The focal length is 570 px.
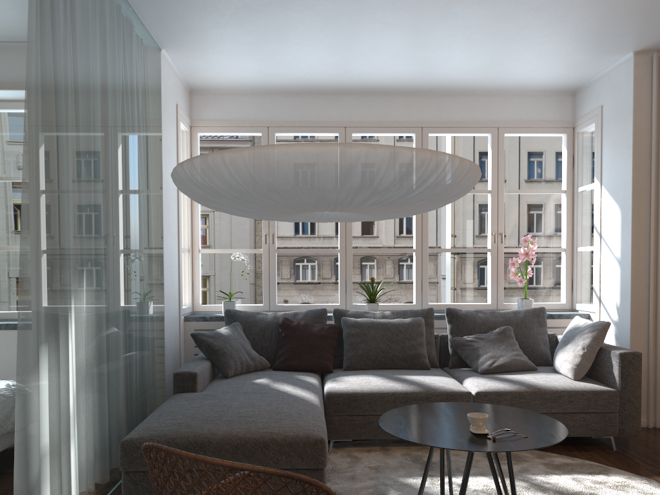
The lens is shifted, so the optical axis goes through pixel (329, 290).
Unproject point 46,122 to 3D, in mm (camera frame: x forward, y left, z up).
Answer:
(2337, 1164, 690)

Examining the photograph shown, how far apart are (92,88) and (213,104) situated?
2.33 m

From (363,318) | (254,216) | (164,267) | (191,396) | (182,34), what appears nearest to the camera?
(254,216)

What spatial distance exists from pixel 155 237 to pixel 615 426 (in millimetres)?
3313

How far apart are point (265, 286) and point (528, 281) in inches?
1980

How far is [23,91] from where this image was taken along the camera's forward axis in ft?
7.08

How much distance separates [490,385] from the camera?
378 centimetres

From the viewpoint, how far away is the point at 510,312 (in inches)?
182

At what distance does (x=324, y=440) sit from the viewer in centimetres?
267

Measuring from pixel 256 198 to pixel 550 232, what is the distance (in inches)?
2091

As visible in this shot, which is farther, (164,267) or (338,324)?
(338,324)

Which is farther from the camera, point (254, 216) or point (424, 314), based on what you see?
point (424, 314)

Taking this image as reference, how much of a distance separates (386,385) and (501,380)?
0.81m

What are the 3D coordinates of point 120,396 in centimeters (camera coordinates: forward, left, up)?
(322, 118, -60)

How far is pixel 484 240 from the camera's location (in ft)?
176

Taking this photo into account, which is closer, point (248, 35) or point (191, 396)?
point (191, 396)

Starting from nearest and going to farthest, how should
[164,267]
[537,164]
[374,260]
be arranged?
[164,267]
[537,164]
[374,260]

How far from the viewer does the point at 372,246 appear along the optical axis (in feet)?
195

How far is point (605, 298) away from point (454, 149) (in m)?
52.6

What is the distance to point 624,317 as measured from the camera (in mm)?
4352

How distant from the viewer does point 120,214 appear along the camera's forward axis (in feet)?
10.6

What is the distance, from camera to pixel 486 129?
514 centimetres

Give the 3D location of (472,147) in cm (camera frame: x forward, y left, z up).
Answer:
(5391, -1350, 1347)
